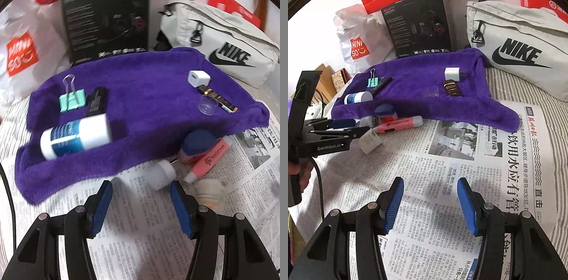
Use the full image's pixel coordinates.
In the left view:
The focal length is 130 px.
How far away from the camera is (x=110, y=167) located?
11.9 cm

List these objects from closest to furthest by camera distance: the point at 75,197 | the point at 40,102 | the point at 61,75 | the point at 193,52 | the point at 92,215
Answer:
the point at 92,215 < the point at 75,197 < the point at 40,102 < the point at 61,75 < the point at 193,52

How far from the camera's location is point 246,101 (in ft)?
0.539

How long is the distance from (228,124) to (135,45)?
308 mm

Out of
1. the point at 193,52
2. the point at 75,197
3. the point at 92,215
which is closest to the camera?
the point at 92,215

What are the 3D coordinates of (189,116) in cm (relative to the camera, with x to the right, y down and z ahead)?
(6.7, -3.3, 17.0)

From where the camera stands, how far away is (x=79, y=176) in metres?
0.116

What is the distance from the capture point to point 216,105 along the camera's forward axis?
18.5 centimetres

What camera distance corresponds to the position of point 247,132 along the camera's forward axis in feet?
0.530

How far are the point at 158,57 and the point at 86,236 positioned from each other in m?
0.304

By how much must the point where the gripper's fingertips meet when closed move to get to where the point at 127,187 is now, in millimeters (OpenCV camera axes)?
(-13, 3, -5)

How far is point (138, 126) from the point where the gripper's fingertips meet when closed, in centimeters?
6.8

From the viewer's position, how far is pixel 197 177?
11.7 centimetres

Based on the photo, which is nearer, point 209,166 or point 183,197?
point 183,197

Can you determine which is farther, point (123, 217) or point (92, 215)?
point (123, 217)

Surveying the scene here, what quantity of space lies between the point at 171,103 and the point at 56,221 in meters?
0.190

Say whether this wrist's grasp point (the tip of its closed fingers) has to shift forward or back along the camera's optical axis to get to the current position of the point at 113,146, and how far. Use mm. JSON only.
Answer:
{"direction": "back", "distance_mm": 20}

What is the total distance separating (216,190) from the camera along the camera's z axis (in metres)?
0.094

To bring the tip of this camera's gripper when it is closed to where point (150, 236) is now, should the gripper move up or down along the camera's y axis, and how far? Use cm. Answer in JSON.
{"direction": "down", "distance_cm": 4.1}

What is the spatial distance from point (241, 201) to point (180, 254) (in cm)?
9.0

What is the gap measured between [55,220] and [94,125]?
8.6cm

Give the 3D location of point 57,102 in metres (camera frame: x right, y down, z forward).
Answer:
(-0.135, -0.064, 0.181)

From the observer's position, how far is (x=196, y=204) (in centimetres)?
7.7

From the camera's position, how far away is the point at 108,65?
0.224 m

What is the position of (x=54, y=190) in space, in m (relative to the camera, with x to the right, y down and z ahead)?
(-0.093, 0.053, 0.114)

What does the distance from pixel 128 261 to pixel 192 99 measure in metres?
0.224

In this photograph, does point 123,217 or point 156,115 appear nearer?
point 123,217
